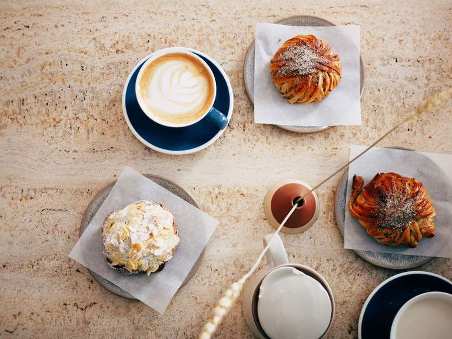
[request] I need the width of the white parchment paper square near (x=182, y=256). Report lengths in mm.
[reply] Approximately 139 mm.
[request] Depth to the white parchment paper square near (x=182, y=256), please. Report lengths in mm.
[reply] Approximately 749 mm.
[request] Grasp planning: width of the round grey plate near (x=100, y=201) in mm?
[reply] Approximately 160 mm.
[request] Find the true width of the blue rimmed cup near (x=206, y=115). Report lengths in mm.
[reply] Approximately 95 mm.
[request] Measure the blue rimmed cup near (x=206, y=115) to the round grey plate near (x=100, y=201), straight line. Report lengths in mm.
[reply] Approximately 174 mm.
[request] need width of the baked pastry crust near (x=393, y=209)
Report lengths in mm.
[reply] Approximately 118 mm.
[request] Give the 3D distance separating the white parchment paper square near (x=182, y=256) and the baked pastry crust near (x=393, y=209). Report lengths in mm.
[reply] Approximately 273 mm.
